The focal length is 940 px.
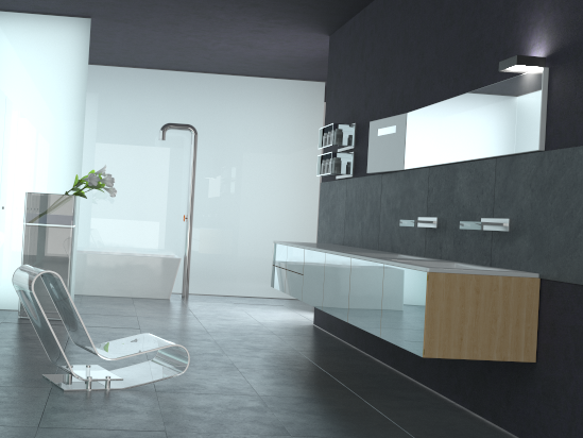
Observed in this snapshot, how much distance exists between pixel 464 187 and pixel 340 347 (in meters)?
3.44

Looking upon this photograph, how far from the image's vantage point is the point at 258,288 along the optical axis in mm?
16149

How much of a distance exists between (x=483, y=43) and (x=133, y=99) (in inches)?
373

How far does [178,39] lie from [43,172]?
9.34 feet

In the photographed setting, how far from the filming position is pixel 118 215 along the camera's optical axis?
51.5ft

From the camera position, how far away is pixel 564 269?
18.9ft

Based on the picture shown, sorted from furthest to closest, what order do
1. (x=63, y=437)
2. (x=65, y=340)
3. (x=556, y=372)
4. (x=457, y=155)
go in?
(x=65, y=340) > (x=457, y=155) > (x=556, y=372) > (x=63, y=437)

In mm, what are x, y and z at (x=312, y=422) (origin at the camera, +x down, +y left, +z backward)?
(1348, -136, -6305)

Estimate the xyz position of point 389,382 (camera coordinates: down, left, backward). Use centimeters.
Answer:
(140, -83, -819)

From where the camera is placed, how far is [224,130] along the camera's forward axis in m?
16.0

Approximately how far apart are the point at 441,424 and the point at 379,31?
488cm

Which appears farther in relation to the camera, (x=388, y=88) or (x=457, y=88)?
(x=388, y=88)

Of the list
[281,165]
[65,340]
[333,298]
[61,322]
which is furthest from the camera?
[281,165]

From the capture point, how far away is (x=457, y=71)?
7.75m

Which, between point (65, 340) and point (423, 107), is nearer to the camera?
point (423, 107)

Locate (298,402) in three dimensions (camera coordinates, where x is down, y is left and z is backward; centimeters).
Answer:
(135, -5, -698)

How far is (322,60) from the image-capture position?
14.2m

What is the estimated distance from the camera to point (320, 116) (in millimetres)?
16335

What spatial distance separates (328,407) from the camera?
270 inches

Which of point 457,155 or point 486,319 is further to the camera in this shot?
point 457,155

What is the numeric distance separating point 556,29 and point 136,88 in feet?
34.8

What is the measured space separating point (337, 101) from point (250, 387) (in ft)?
17.2

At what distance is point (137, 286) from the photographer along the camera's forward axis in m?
14.6
